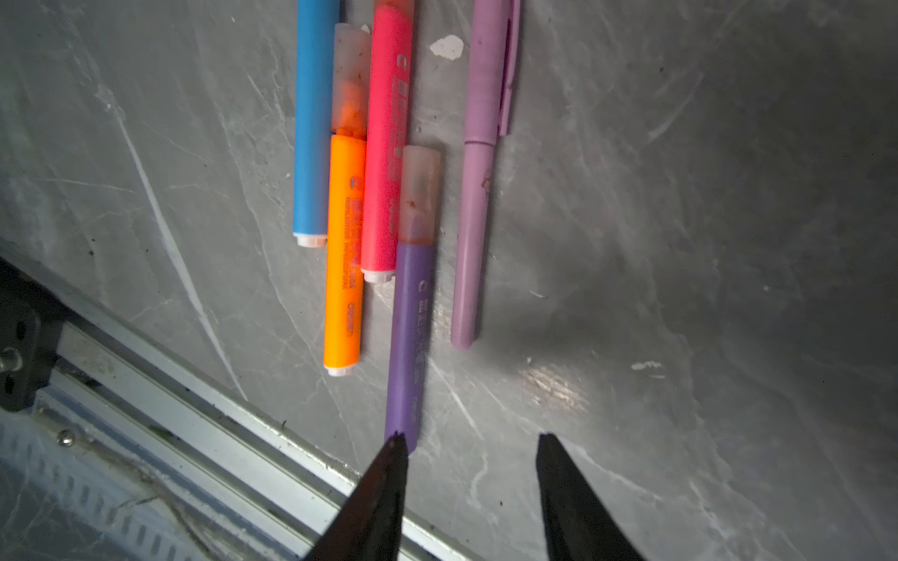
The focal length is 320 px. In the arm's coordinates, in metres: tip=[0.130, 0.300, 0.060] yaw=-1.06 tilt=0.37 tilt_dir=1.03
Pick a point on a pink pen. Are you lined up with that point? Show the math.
Pink pen: at (472, 225)
Spot straight below the gripper: (485, 370)
Offset right in the image ~ -0.004 m
Offset up in the image ~ 0.063 m
Image right, in the arm's axes = (cos(yaw), sin(yaw)) = (cos(-1.06), sin(-1.06)) = (0.489, -0.872)
Image up, in the arm's axes = (-sin(yaw), cos(yaw)) = (0.872, 0.489)
Move = offset right * image right + offset up * image up = -0.004 * (0.489, -0.872) + 0.063 * (0.872, 0.489) = (0.053, 0.034) m
Goal = tip + move = (0.130, 0.300) + (0.053, 0.034) = (0.183, 0.334) m
Distance to move = sqrt(0.053**2 + 0.034**2) = 0.063 m
Lined up (within 0.02 m)? 0.063 >= 0.02, so no
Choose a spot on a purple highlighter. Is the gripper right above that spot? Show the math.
Purple highlighter: at (419, 197)
Spot straight below the gripper: (485, 370)
Offset right in the image ~ -0.025 m
Offset up in the image ~ 0.072 m
Image right, in the arm's axes = (cos(yaw), sin(yaw)) = (cos(-1.06), sin(-1.06)) = (0.489, -0.872)
Image up, in the arm's axes = (-sin(yaw), cos(yaw)) = (0.872, 0.489)
Move = offset right * image right + offset up * image up = -0.025 * (0.489, -0.872) + 0.072 * (0.872, 0.489) = (0.051, 0.057) m
Goal = tip + move = (0.130, 0.300) + (0.051, 0.057) = (0.181, 0.357) m
Distance to move = sqrt(0.051**2 + 0.057**2) = 0.076 m
Lined up (within 0.02 m)? 0.076 >= 0.02, so no
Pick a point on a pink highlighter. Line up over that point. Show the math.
Pink highlighter: at (391, 49)
Spot straight below the gripper: (485, 370)
Offset right in the image ~ -0.034 m
Offset up in the image ~ 0.123 m
Image right, in the arm's axes = (cos(yaw), sin(yaw)) = (cos(-1.06), sin(-1.06)) = (0.489, -0.872)
Image up, in the arm's axes = (-sin(yaw), cos(yaw)) = (0.872, 0.489)
Move = offset right * image right + offset up * image up = -0.034 * (0.489, -0.872) + 0.123 * (0.872, 0.489) = (0.091, 0.090) m
Goal = tip + move = (0.130, 0.300) + (0.091, 0.090) = (0.221, 0.390) m
Distance to move = sqrt(0.091**2 + 0.090**2) = 0.128 m
Lined up before the move (within 0.02 m)? 0.128 >= 0.02, so no
